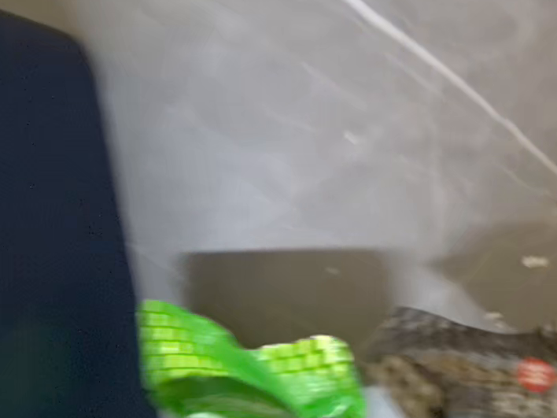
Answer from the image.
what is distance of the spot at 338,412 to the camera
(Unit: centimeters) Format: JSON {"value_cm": 14.2}
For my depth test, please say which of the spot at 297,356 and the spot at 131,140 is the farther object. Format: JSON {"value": "spot at 131,140"}
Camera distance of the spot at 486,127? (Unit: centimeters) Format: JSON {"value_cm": 13.3}
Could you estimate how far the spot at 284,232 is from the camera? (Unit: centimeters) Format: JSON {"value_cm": 16.9}
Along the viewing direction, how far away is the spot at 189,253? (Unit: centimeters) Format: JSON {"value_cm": 18.9}
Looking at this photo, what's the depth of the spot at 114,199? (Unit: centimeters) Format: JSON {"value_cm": 19.4}
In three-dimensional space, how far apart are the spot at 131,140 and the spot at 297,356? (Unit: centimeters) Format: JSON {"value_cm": 9.5}
